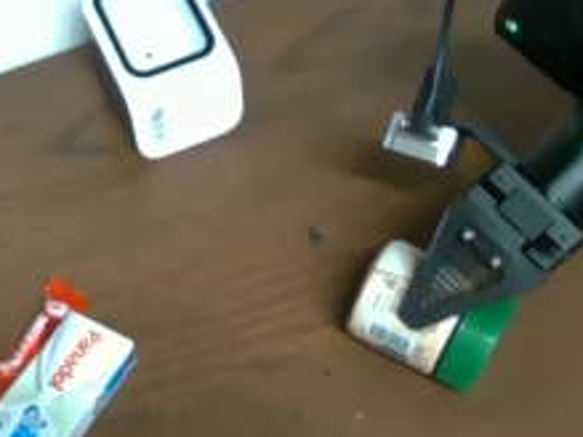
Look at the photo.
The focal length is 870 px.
Input: the depth at the spot at pixel (131,65), in cm?
Output: around 63.1 cm
Input: Depth-wise, the spot at pixel (41,142) or the spot at pixel (275,347): which comes first?
Output: the spot at pixel (275,347)
Input: I'd like the distance from the camera to the spot at pixel (169,153). In cm, please.
Output: around 66.7 cm
